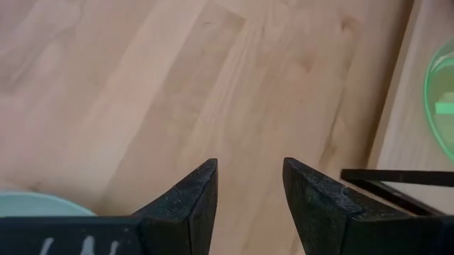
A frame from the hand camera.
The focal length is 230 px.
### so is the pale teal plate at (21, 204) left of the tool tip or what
Yes

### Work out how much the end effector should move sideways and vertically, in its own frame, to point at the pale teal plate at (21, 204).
Move 17.1 centimetres left and 6.0 centimetres down.

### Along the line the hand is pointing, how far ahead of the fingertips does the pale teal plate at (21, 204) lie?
4.9 centimetres or so.

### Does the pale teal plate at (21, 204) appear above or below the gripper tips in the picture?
In the picture, the pale teal plate at (21, 204) is below the gripper tips.

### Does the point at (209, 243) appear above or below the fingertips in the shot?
The point at (209, 243) appears below the fingertips in the shot.

